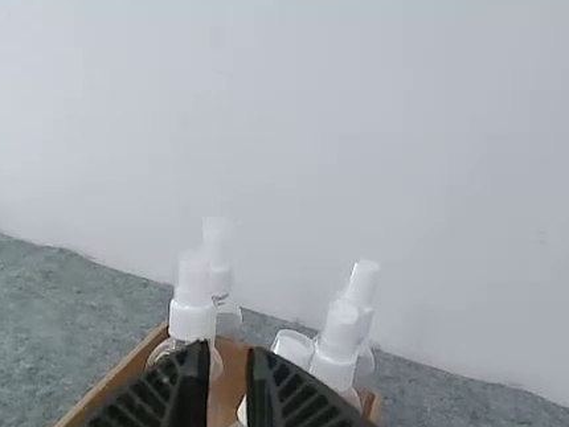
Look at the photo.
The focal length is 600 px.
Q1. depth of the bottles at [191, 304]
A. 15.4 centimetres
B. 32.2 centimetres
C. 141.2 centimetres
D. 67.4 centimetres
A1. B

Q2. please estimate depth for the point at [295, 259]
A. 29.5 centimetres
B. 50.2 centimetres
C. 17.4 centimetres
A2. B

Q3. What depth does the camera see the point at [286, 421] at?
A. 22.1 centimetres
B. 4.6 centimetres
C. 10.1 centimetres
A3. C

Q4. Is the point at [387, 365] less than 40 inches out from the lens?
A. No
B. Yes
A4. B

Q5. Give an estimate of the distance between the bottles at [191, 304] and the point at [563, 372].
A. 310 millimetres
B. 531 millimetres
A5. A

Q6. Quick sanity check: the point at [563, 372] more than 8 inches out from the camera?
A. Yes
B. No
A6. A

